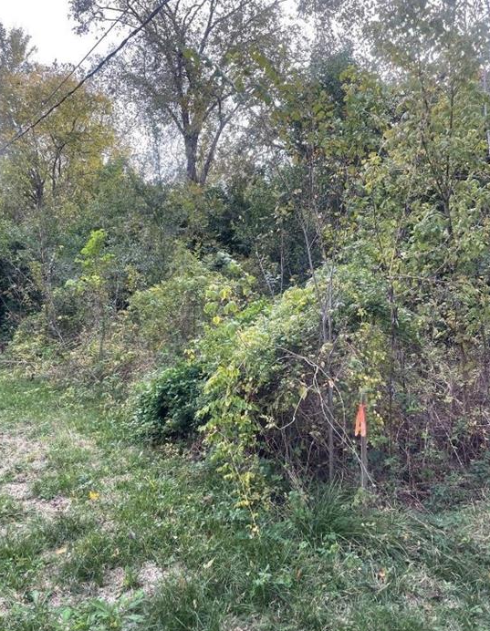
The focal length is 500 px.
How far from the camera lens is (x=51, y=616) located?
6.90 ft

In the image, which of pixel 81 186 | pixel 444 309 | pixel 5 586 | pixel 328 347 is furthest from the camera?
pixel 81 186

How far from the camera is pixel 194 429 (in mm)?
4073

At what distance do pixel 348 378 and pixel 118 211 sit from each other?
8539 millimetres

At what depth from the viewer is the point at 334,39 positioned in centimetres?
1102

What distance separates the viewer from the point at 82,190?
14128 millimetres

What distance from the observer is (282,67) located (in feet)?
9.86

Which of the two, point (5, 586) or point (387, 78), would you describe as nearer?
point (5, 586)

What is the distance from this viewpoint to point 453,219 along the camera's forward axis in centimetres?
334

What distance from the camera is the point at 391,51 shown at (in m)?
3.25

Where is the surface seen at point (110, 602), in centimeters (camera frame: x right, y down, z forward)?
(-61, 131, 224)

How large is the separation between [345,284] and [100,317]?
180 inches

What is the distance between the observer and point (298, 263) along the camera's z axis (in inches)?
289

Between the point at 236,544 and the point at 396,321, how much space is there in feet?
5.67

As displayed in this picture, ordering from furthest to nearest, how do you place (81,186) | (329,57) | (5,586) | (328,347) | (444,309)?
(81,186), (329,57), (444,309), (328,347), (5,586)

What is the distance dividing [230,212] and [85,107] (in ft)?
19.5

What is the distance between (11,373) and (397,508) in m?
5.95

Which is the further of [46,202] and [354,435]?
[46,202]

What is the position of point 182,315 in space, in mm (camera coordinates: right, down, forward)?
(-766, 7, 6012)

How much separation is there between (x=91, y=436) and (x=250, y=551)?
8.08 feet

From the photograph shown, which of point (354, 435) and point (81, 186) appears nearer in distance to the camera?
point (354, 435)

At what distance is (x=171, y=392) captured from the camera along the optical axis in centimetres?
441

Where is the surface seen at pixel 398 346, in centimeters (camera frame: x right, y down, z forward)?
(105, 21, 341)
